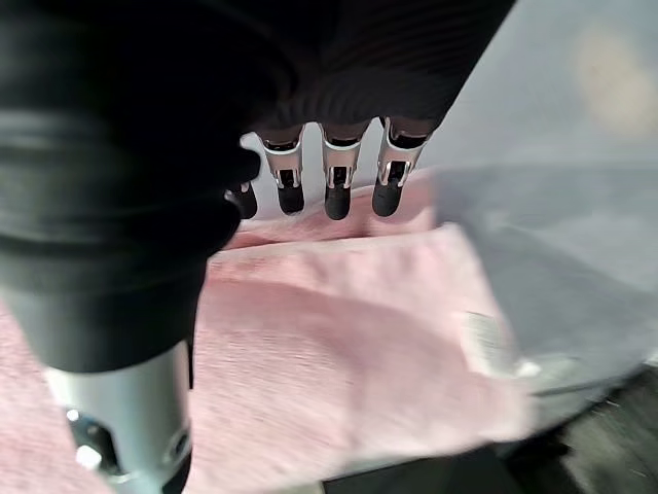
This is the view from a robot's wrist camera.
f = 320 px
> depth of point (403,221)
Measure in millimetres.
~250 millimetres
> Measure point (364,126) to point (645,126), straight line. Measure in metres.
~0.250 metres
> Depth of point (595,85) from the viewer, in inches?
~7.8 inches
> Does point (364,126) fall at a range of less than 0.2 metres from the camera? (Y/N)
Y
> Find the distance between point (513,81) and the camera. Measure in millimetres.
~190 millimetres
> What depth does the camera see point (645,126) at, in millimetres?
~225 millimetres
